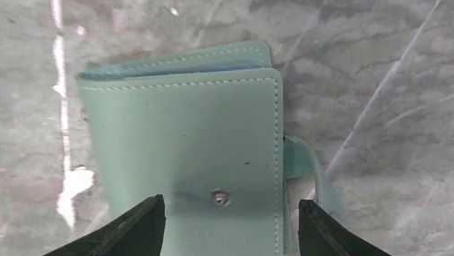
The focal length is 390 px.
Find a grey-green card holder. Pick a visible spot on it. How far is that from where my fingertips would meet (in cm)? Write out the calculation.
Where the fingertips would meet: pixel (228, 205), depth ≈ 14.9 cm
Grey-green card holder: pixel (188, 140), depth ≈ 15.5 cm
Ahead = object depth − fingertip depth = 15.5 − 14.9 = 0.6 cm
Right of the fingertips ≈ -1.6 cm
Down from the fingertips ≈ -2.5 cm
Straight-line distance = √(ahead² + right² + down²) = √(0.6² + (-1.6)² + (-2.5)²) = 3.0 cm
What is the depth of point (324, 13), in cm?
15.3
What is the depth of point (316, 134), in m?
0.174
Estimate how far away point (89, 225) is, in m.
0.186
